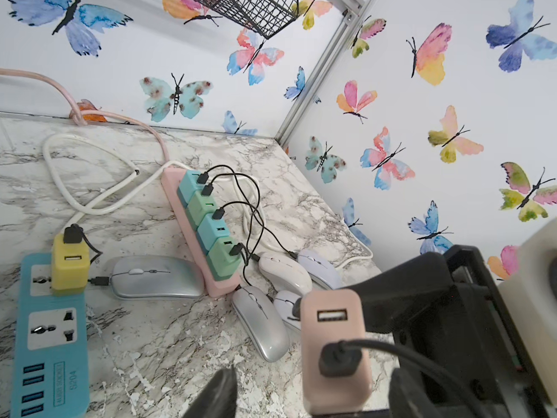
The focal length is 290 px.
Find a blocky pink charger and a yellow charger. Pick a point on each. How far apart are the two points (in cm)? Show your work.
Blocky pink charger: pixel (335, 393), depth ~ 10.8 cm
Yellow charger: pixel (70, 266), depth ~ 26.5 cm
Offset in the image plane ~ 23.2 cm
Depth offset = 26.5 - 10.8 = 15.7 cm
Total distance = sqrt(offset in the image plane**2 + depth offset**2) = sqrt(23.2**2 + 15.7**2) = 28.0 cm
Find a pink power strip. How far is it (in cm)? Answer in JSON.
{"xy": [196, 230], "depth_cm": 43.3}
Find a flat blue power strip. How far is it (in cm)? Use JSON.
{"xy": [50, 354], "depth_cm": 25.3}
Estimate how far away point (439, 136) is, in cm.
69.1
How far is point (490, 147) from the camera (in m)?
0.636
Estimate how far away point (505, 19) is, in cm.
59.0
